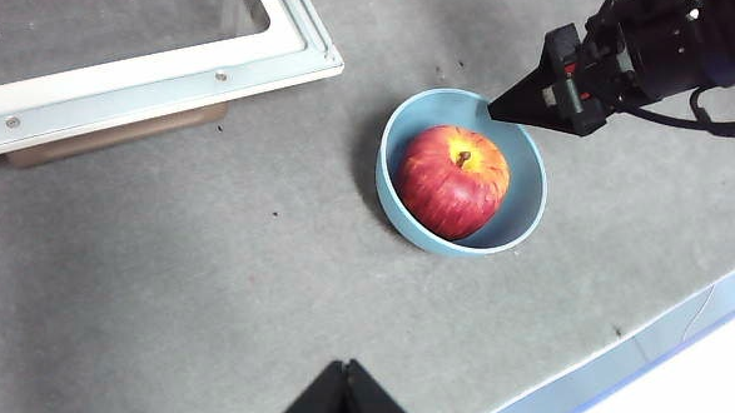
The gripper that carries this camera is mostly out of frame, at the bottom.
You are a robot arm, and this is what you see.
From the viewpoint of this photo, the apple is 14.4 inches away.
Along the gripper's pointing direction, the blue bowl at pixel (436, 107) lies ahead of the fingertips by 12.2 inches.
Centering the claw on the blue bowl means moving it 2.5 inches to the right and 1.3 inches up.
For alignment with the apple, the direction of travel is right.
